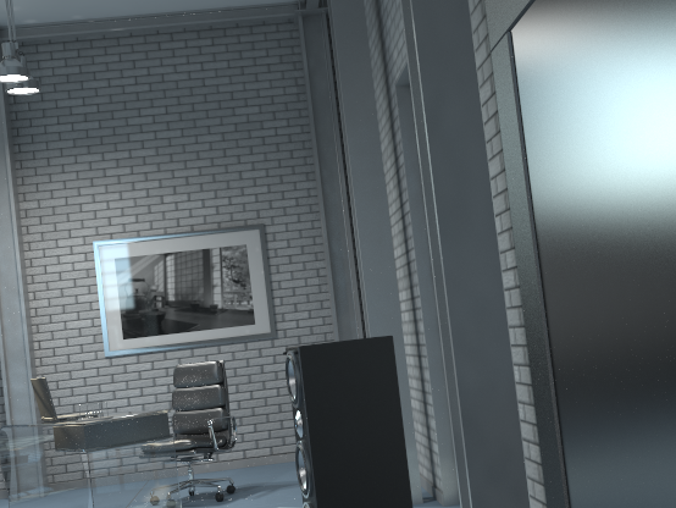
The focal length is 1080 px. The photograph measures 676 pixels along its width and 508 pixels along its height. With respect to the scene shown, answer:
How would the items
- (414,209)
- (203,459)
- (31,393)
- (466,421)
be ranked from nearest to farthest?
(466,421), (414,209), (203,459), (31,393)

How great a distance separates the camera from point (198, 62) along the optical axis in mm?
9705

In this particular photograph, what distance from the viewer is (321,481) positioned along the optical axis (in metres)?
2.60

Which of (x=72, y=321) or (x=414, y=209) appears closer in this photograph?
(x=414, y=209)

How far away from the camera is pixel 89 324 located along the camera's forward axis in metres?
9.45

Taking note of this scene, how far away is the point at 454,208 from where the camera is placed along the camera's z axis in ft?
12.3

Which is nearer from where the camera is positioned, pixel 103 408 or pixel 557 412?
pixel 557 412

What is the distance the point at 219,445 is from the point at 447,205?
174 inches

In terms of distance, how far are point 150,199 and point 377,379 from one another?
718cm

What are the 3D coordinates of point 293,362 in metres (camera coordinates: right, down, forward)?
(-0.11, 0.26, 2.65)

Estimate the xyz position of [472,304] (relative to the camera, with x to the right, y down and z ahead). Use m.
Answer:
(0.47, 0.17, 3.72)

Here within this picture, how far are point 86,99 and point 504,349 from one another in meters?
6.74

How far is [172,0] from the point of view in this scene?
9.18 m

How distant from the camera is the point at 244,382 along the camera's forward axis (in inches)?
374

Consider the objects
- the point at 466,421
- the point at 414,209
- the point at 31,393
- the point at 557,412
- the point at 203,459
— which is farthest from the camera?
the point at 31,393

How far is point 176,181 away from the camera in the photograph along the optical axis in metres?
9.61

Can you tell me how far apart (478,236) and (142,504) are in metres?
3.60

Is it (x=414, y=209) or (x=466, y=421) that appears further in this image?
(x=414, y=209)

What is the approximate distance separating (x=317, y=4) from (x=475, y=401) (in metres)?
6.24

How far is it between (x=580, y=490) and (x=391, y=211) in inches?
245

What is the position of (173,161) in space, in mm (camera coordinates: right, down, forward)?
(-1447, -811, 9616)

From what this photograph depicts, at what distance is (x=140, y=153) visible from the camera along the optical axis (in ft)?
31.5

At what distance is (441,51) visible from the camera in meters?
3.78
